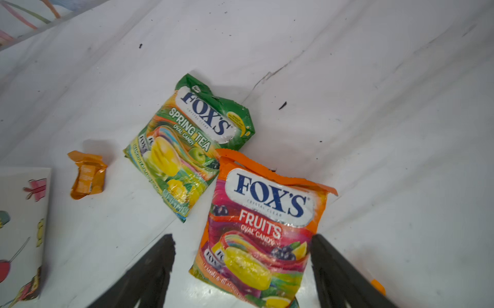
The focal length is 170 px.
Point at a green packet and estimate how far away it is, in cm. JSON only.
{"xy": [199, 123], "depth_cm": 22.0}
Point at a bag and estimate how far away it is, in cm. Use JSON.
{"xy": [266, 210], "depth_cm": 17.2}
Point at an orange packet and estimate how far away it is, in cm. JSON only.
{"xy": [90, 180], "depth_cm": 26.6}
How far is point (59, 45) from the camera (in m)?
0.338
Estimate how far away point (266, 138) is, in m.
0.227
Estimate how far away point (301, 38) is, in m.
0.228
